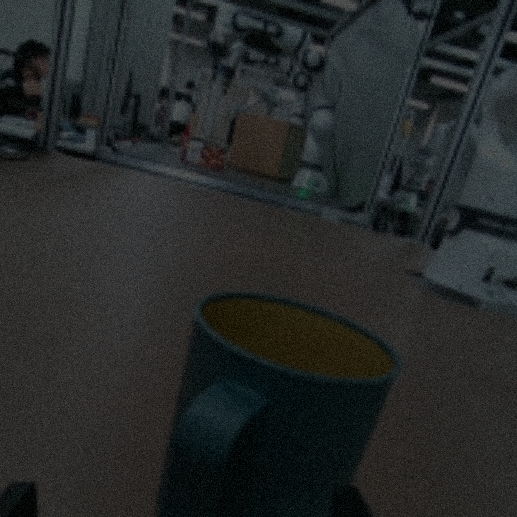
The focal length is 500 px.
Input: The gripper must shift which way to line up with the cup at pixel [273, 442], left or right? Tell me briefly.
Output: From what I can see, right.
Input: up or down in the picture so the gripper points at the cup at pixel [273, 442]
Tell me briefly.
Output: Should be up.
